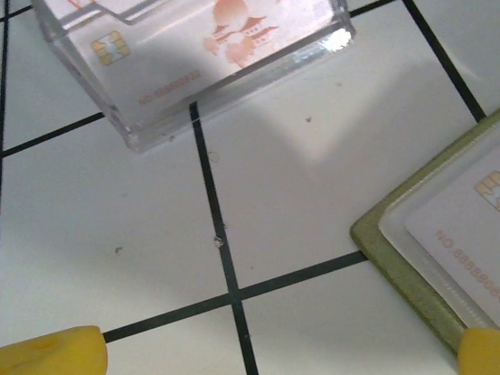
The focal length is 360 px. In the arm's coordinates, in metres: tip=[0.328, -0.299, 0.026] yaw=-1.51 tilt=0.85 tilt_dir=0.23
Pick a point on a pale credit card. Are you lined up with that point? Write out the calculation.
Pale credit card: at (493, 227)
Going straight down, the gripper lands at: (292, 347)
Offset right in the picture ≈ 0.063 m
Offset up in the picture ≈ 0.034 m
Picture right, in the arm's axes = (cos(yaw), sin(yaw)) = (cos(-1.51), sin(-1.51)) = (0.061, -0.998)
Picture up, in the arm's axes = (-sin(yaw), cos(yaw)) = (0.998, 0.061)
Move = offset right × picture right + offset up × picture up = 0.063 × (0.061, -0.998) + 0.034 × (0.998, 0.061) = (0.038, -0.061) m
Goal = tip + move = (0.328, -0.299) + (0.038, -0.061) = (0.366, -0.360) m
Distance to move = √(0.038² + (-0.061)²) = 0.072 m
Lined up (within 0.02 m)? 0.072 ≥ 0.02, so no
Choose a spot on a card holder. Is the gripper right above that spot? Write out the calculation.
Card holder: at (146, 55)
Going straight down, the gripper lands at: (292, 347)
Offset right in the picture ≈ -0.048 m
Offset up in the picture ≈ 0.100 m
Picture right, in the arm's axes = (cos(yaw), sin(yaw)) = (cos(-1.51), sin(-1.51)) = (0.061, -0.998)
Picture up, in the arm's axes = (-sin(yaw), cos(yaw)) = (0.998, 0.061)
Move = offset right × picture right + offset up × picture up = -0.048 × (0.061, -0.998) + 0.100 × (0.998, 0.061) = (0.097, 0.054) m
Goal = tip + move = (0.328, -0.299) + (0.097, 0.054) = (0.425, -0.245) m
Distance to move = √(0.097² + 0.054²) = 0.111 m
Lined up (within 0.02 m)? 0.111 ≥ 0.02, so no
